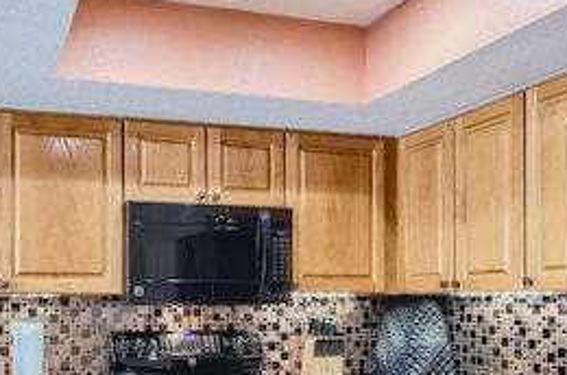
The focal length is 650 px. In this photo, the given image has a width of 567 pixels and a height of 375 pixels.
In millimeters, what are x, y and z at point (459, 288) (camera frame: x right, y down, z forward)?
(725, 448, 2925)

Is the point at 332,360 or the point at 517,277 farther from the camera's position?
the point at 332,360

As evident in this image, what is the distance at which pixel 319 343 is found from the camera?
3.22m

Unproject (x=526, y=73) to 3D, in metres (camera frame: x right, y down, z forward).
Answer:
(0.83, -0.38, 2.59)

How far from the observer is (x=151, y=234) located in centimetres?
283

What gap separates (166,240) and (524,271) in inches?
56.0

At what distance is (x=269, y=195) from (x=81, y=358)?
119cm

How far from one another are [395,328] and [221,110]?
1463 millimetres

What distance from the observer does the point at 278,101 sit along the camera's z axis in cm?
278

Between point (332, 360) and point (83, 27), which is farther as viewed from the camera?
point (332, 360)

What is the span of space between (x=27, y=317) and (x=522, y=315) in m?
2.21

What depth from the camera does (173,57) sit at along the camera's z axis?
2.57m

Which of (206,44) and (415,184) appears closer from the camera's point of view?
(206,44)

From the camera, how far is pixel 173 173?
2.99m

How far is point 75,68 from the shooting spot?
241cm

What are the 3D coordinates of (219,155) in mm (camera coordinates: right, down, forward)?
(-314, -139, 3086)

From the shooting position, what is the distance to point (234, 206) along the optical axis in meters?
3.05

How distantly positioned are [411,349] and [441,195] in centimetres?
81

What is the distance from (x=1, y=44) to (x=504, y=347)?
2.45 meters

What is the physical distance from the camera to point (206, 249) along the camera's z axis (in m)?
2.92

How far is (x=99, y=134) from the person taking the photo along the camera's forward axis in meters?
2.89
